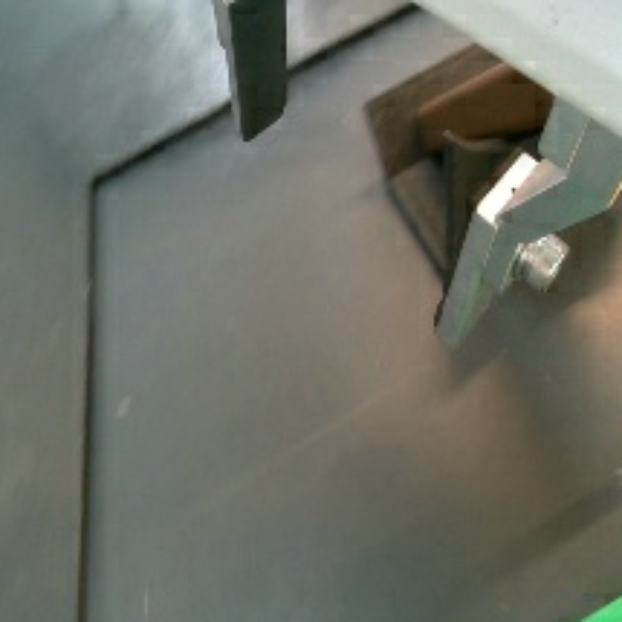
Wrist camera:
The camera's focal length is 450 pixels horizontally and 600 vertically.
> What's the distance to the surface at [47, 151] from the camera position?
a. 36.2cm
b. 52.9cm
a.
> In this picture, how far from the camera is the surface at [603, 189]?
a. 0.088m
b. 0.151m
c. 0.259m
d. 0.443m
a.
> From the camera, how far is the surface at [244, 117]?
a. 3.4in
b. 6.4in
b.
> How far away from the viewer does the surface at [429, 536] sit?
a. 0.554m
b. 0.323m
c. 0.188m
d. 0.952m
c.
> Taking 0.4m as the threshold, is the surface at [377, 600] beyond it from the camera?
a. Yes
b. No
b.
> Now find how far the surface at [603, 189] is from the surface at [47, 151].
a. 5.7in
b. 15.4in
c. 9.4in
b.
